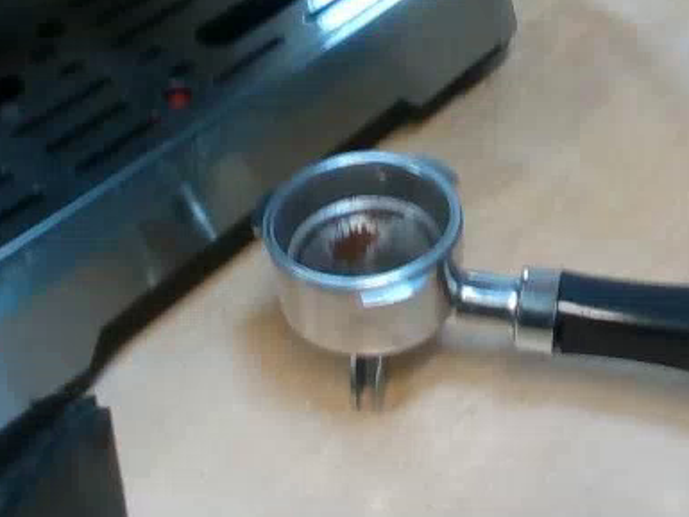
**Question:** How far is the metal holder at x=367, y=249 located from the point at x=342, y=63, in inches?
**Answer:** They're about 3.7 in apart.

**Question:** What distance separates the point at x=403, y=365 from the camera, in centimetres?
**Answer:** Looks like 36.5 cm.

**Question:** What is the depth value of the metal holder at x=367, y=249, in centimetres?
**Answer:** Depth: 33.9 cm.

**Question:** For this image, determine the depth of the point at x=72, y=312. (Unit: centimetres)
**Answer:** It's 33.8 cm away.

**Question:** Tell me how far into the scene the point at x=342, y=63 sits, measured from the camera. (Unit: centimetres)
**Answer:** Depth: 40.0 cm.

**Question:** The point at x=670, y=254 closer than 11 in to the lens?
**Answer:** no

